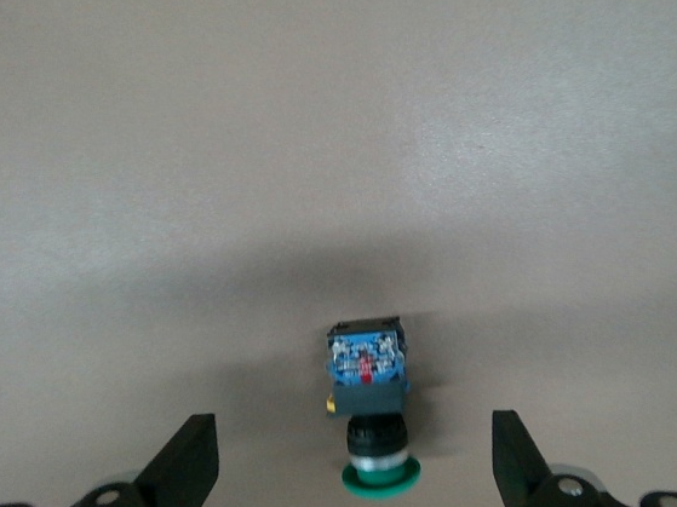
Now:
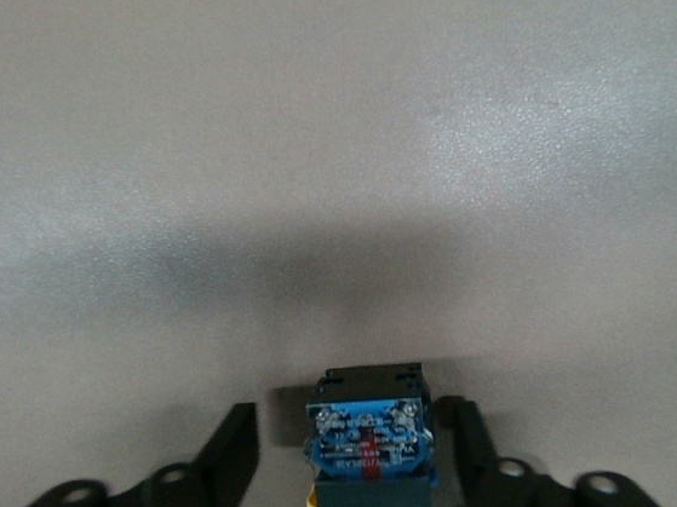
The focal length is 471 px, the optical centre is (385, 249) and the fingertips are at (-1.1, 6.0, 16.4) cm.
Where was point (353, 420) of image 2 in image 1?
[355, 346]
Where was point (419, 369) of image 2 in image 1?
[397, 319]
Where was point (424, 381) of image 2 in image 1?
[401, 326]
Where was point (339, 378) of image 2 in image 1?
[346, 325]
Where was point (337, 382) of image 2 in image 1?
[344, 327]
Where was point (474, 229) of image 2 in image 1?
[431, 229]
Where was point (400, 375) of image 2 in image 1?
[385, 322]
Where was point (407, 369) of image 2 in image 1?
[390, 319]
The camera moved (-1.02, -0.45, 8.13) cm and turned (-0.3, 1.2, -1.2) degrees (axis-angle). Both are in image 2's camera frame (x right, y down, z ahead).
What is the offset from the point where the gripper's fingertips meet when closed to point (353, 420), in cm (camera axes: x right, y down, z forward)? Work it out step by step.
Match in image 1: (355, 346)
Lens distortion: small
With the camera's turn undone = (355, 346) rotated by (0.3, -1.2, 1.2) degrees = (343, 343)
Disparity in y = 343 - 420 = -77 px
Pixels from centre = 343 - 249 = 94 px
Depth = (focal length · move down - pixels from centre · move ahead) / disparity = (471 · (-0.45) - 94 · 8.13) / (-77) = (-211.95 - 764.22) / (-77) = -976.17 / (-77) = 12.7 cm
Right of the camera = (x - centre x) · depth / focal length = (353 - 385) · 12.7 / 471 = -0.9 cm
Down from the camera = (y - centre y) · depth / focal length = (420 - 249) · 12.7 / 471 = 4.6 cm
Offset = (right, down, depth) - fingertips = (-0.9, 4.6, 12.7) - (-1.1, 6.0, 16.4) = (0.2, -1.4, -3.7) cm
Between the fingers? maybe
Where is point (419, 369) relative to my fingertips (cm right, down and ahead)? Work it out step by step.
Match in image 1: (397, 319)
Lens distortion: small
With the camera's turn undone = (397, 319) rotated by (0.3, -1.2, 1.2) degrees = (386, 317)
Disparity in y = 317 - 369 = -52 px
Pixels from centre = 317 - 249 = 68 px
Depth = (focal length · move down - pixels from centre · move ahead) / disparity = (471 · (-0.45) - 68 · 8.13) / (-52) = (-211.95 - 552.84) / (-52) = -764.79 / (-52) = 14.7 cm
Right of the camera = (x - centre x) · depth / focal length = (419 - 385) · 14.7 / 471 = 1.1 cm
Down from the camera = (y - centre y) · depth / focal length = (369 - 249) · 14.7 / 471 = 3.7 cm
Offset = (right, down, depth) - fingertips = (1.1, 3.7, 14.7) - (-1.1, 6.0, 16.4) = (2.2, -2.3, -1.7) cm
Between the fingers? no
